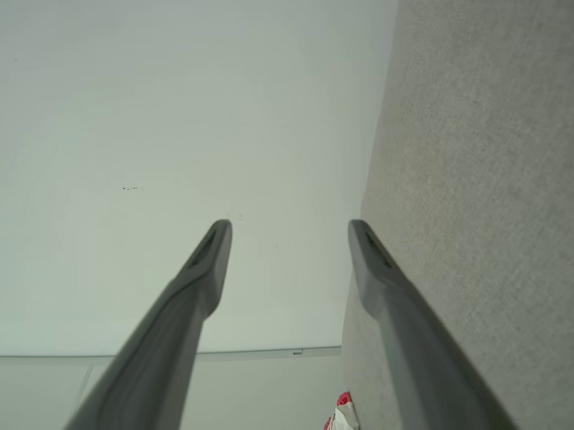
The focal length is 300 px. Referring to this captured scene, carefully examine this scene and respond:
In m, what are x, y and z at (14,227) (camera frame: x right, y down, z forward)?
(-0.752, 0.036, 0.776)

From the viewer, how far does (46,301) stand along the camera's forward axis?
3.175 ft

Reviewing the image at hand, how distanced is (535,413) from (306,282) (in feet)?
2.55

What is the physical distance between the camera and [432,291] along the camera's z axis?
243mm

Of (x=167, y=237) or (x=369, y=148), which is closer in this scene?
(x=369, y=148)

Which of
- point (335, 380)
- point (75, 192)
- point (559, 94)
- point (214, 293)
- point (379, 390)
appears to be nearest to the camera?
point (214, 293)

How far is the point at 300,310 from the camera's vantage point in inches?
39.65

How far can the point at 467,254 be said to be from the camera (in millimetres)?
196

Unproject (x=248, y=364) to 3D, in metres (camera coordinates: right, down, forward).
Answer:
(-0.151, 0.583, 1.137)

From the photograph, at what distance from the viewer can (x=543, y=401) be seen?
144mm

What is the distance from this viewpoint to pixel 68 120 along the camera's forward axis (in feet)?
1.98

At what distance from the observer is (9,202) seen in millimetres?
727

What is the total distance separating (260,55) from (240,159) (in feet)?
0.72

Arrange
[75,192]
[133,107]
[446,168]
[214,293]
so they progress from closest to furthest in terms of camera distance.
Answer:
[214,293], [446,168], [133,107], [75,192]

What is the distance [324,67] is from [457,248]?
1.497ft

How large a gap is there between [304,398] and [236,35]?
1.12 metres

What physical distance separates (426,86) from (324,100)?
0.36 metres

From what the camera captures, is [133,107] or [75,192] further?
[75,192]

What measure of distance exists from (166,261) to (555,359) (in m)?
0.87

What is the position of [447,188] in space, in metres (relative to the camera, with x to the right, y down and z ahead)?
(0.120, -0.020, 0.217)

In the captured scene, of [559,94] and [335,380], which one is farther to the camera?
[335,380]

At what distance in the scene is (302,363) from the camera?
113.5cm

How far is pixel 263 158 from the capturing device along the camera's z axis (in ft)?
2.16
